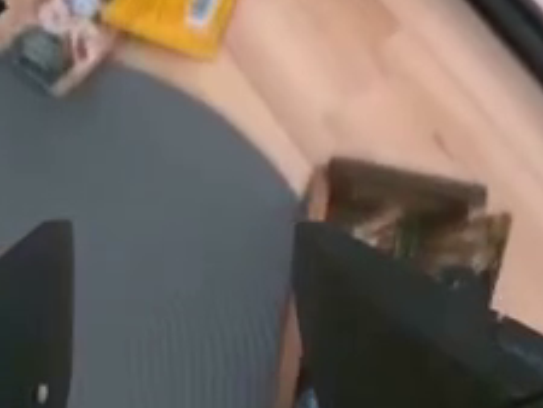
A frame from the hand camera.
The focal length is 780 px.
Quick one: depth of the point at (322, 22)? 45.6cm.
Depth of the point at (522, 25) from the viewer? 44.9cm.
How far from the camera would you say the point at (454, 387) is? 7.3cm.
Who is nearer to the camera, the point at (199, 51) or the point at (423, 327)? The point at (423, 327).
